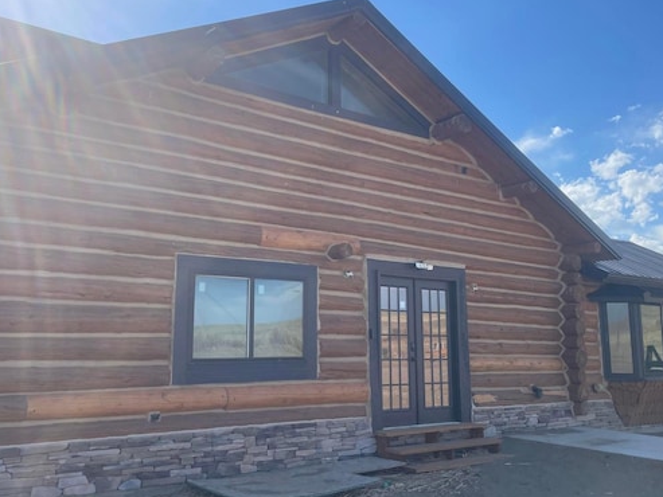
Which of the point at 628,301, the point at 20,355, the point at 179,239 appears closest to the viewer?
the point at 20,355

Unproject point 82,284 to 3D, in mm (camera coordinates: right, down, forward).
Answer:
(-2335, 333, 5711)

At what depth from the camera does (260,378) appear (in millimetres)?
6662

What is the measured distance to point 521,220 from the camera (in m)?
9.77

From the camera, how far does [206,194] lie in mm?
6607

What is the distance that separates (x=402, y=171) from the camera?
8.50 m

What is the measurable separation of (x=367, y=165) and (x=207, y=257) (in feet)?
8.96

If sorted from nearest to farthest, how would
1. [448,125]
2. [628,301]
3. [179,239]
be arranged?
[179,239] < [448,125] < [628,301]

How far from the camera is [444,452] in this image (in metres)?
7.65

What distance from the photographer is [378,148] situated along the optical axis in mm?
8315

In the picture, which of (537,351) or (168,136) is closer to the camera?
(168,136)

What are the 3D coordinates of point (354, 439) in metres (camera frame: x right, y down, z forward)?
(0.27, 2.28, 7.33)

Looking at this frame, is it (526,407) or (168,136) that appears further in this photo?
(526,407)

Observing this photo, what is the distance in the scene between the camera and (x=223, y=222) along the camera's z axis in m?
6.69

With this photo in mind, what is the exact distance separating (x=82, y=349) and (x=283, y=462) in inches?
98.1

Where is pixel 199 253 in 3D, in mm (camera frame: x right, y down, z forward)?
(-1391, 48, 6439)

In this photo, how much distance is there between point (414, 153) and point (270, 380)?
3885 mm

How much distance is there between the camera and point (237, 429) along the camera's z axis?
6.40 metres

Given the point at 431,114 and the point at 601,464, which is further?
the point at 431,114

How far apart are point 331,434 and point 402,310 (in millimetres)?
1972

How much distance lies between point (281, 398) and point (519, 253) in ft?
15.8

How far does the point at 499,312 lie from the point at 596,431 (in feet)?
7.42

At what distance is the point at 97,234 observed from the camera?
585 cm
